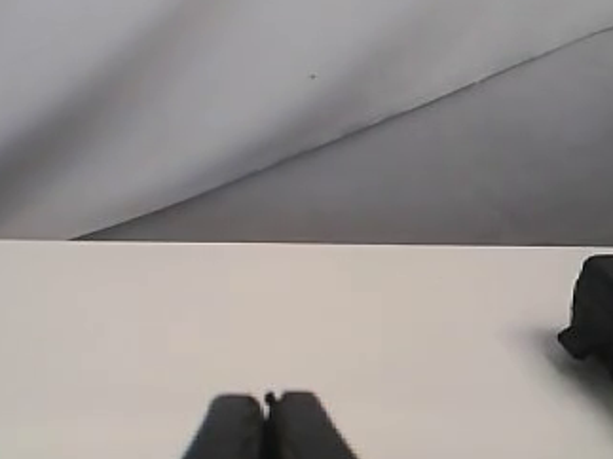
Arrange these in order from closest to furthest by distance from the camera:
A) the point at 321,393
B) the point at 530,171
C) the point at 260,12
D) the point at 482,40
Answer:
the point at 321,393, the point at 260,12, the point at 482,40, the point at 530,171

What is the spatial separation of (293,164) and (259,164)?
1.49 inches

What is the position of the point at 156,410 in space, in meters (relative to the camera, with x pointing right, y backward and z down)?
(-0.081, -0.500, 0.098)

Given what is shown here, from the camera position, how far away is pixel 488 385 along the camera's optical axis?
551 millimetres

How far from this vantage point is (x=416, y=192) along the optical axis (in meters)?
1.045

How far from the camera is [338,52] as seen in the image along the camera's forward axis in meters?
0.949

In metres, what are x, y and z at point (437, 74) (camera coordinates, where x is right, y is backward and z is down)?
(0.136, -0.988, -0.161)

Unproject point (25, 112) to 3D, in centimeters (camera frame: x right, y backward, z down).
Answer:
(-27.1, -89.3, -11.3)

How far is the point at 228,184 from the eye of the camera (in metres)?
0.984

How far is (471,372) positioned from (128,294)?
9.09 inches

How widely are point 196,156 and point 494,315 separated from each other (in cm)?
42.3

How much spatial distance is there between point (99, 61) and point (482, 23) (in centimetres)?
39.2

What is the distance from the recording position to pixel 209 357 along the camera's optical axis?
21.91 inches

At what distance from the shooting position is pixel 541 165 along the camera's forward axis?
41.92 inches

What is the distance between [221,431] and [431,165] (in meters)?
0.947

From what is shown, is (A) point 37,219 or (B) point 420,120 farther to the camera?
(B) point 420,120

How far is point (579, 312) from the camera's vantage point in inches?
22.98

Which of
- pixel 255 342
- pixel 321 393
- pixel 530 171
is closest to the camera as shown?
pixel 321 393

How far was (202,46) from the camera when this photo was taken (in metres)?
0.911

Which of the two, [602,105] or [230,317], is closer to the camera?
[230,317]

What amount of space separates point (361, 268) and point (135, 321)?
7.19 inches

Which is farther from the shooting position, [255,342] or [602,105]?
[602,105]

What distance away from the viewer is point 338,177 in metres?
1.011
